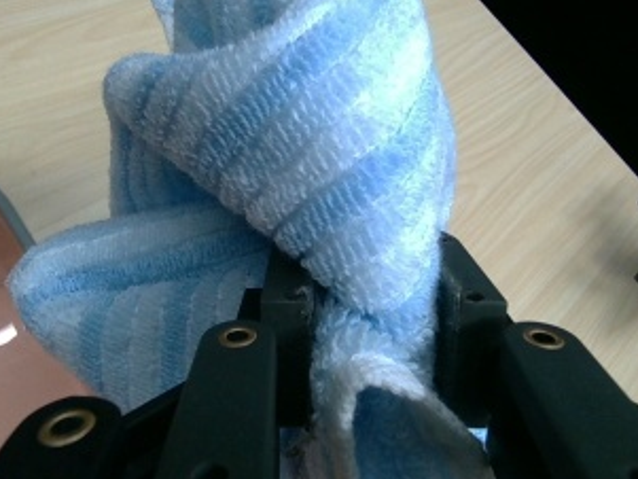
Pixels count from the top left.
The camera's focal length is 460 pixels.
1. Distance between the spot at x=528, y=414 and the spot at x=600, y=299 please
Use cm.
41.3 cm.
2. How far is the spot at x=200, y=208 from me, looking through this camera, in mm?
110 mm.
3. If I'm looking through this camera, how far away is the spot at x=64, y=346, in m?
0.099 m.
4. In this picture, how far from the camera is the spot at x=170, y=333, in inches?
3.8 in.
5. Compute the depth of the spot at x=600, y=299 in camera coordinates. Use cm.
40.7 cm.
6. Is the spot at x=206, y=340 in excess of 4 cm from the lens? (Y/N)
Y.
